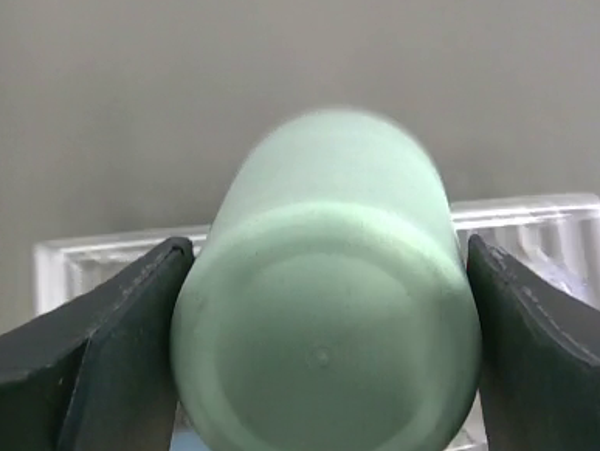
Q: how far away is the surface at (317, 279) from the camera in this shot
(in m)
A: 0.113m
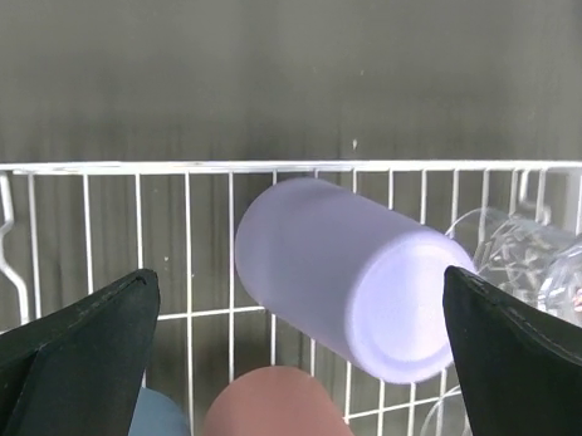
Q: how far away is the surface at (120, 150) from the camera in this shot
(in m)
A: 0.306m
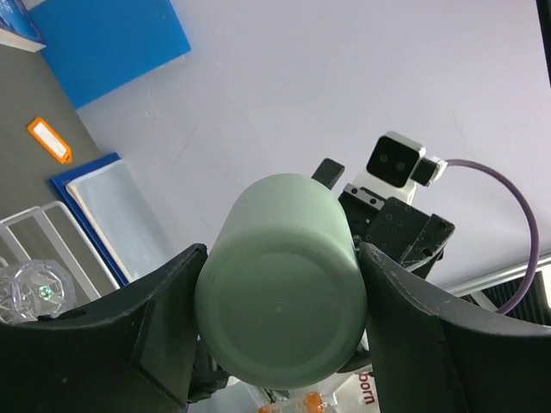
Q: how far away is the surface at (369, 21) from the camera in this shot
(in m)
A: 0.672m
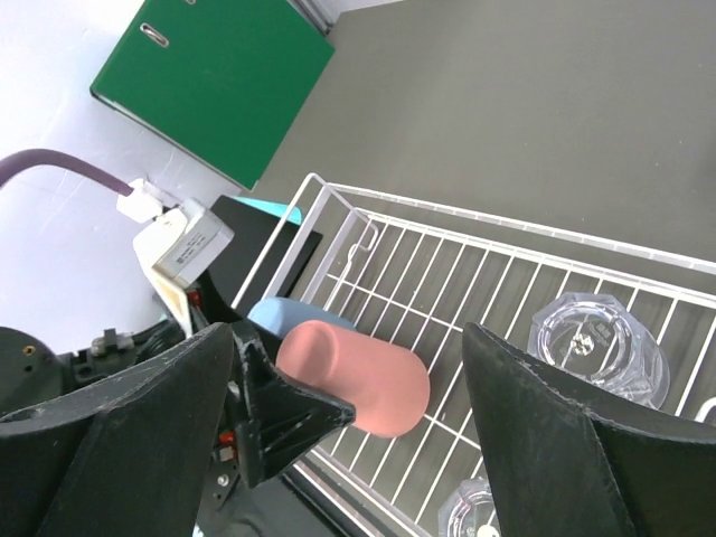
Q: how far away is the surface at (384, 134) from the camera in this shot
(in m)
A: 0.645m
